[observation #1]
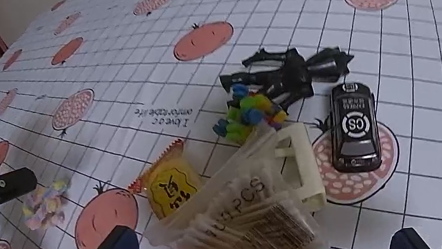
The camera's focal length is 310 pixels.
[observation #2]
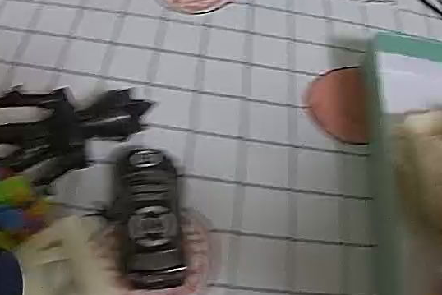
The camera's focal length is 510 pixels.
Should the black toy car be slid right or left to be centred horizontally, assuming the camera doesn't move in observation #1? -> left
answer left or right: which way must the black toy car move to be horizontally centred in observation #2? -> right
